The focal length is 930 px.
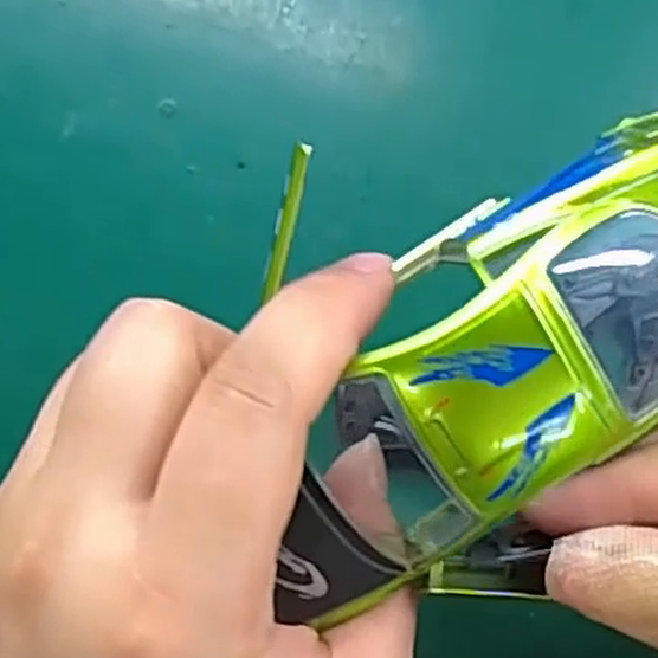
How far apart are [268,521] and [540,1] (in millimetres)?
187

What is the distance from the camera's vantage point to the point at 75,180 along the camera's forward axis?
0.943 feet

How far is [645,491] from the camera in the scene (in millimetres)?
166

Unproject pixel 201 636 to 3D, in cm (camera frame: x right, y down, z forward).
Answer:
(-2.0, 4.8, 14.4)

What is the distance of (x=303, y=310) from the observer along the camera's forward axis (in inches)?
6.21

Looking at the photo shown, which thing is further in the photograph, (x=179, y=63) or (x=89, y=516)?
(x=179, y=63)

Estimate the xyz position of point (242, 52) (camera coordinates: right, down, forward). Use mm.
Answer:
(-23, -77, 281)

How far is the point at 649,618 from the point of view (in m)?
0.158

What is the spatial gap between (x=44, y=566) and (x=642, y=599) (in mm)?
103

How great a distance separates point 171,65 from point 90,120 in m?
0.028

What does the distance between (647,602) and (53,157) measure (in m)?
0.211

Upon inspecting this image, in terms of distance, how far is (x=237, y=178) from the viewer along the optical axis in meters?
0.278

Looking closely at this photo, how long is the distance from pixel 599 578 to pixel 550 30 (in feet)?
0.551

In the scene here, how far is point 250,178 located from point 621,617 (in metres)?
0.167

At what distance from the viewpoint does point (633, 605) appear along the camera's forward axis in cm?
16.0

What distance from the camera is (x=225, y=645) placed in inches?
5.80

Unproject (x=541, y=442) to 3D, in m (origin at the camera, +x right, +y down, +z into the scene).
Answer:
(0.037, 0.019, 0.158)

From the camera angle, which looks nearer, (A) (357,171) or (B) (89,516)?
(B) (89,516)

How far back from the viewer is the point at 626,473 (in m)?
0.169

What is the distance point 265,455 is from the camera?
147 mm
